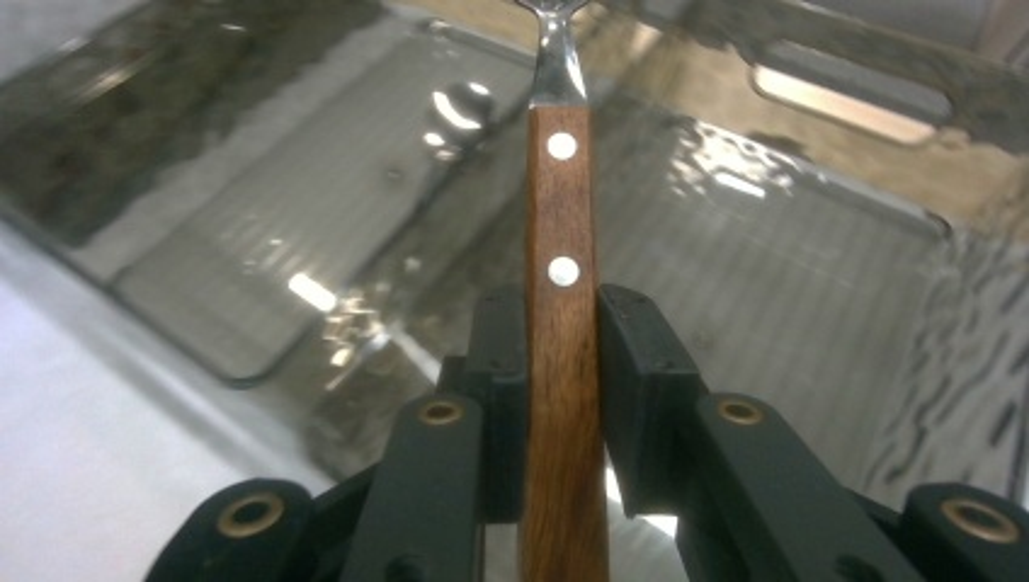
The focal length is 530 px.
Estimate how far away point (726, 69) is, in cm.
27.0
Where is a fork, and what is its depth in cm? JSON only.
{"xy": [561, 340], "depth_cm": 8.5}
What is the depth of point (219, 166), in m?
0.28
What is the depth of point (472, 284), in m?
0.25
